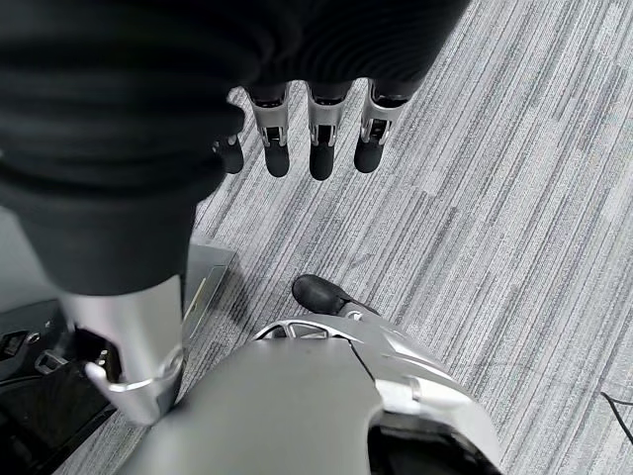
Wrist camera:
Relative to the camera, is pixel (431,256) nearer than pixel (267,34)? (Y/N)

N

Give me the range from the camera to pixel (536,227). No need to be exact.

63 centimetres

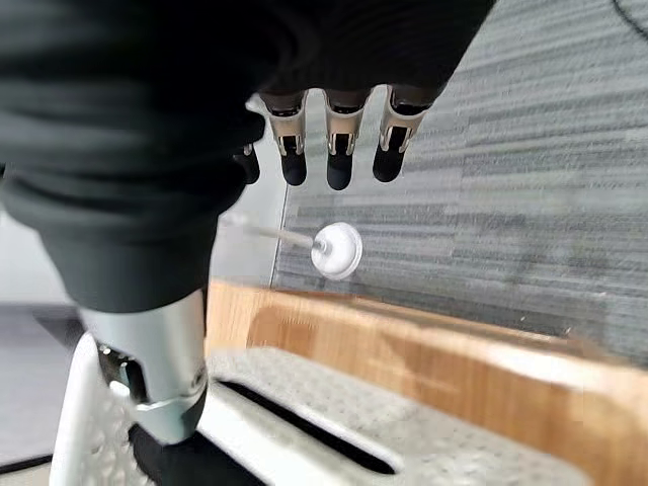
Relative to the camera, is pixel (86,355) nearer than pixel (21,28)? (Y/N)

N

Give me the range from the camera to pixel (340,261). No need to be exact.

80 centimetres

